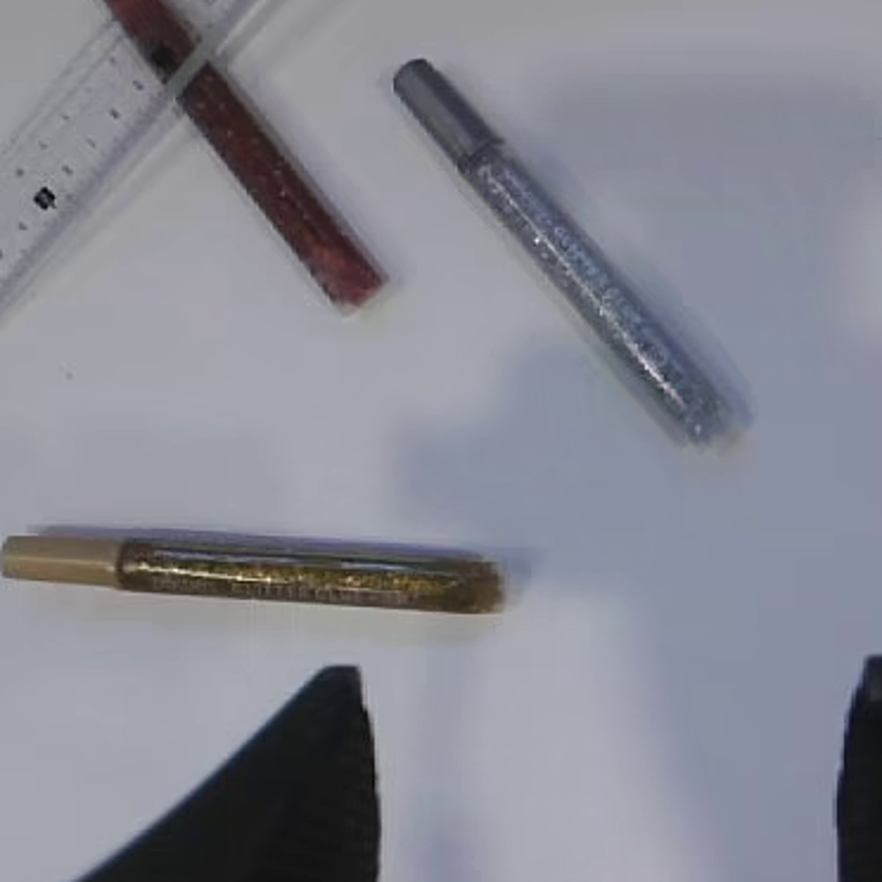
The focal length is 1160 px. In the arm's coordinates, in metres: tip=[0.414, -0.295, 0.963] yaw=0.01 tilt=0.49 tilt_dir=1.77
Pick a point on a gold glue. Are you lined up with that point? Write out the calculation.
Gold glue: pixel (252, 570)
Going straight down, the gripper lands at: (657, 588)
Gap right in the image ≈ -0.102 m
Gap up in the image ≈ 0.005 m
Image right, in the arm's axes = (cos(yaw), sin(yaw)) = (cos(0.01), sin(0.01)) = (1.000, 0.010)
Image up, in the arm's axes = (-sin(yaw), cos(yaw)) = (-0.010, 1.000)
Move = gap right · image right + gap up · image up = -0.102 · (1.000, 0.010) + 0.005 · (-0.010, 1.000) = (-0.102, 0.004) m
Goal = tip + move = (0.414, -0.295) + (-0.102, 0.004) = (0.312, -0.291) m
Distance to move = √((-0.102)² + 0.004²) = 0.102 m
Lined up (within 0.02 m)? 0.102 ≥ 0.02, so no
